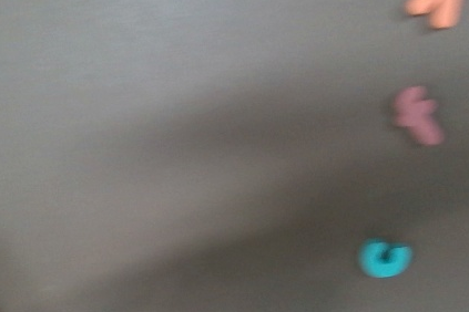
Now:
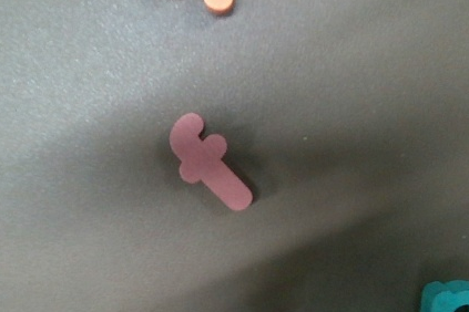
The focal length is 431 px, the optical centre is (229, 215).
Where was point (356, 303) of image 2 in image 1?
out of view
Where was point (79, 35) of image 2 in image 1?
[353, 36]
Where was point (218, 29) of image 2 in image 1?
[433, 37]
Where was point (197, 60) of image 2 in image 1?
[417, 55]
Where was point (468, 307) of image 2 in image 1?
out of view
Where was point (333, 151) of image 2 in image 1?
out of view
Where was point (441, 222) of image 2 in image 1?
out of view
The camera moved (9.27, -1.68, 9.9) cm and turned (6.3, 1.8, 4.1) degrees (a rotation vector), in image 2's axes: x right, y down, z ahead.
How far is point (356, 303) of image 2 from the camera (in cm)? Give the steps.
In image 1: out of view, so can't triangulate
Depth ≈ 15.1 cm
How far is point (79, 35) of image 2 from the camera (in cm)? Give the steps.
In image 1: (353, 36)
Lens distortion: small
Corrected for the turn = (353, 36) rotated by (-6.3, -1.8, -4.1) degrees = (323, 83)
Parallax in x = 323 - 79 = 244 px
Pixels from centre = 323 - 229 = 94 px
Depth = (focal length × move right - pixels from centre × move ahead) / parallax = (431 × 9.27 - 94 × 9.9) / 244 = (3995.37 - 930.6) / 244 = 3064.77 / 244 = 12.6 cm
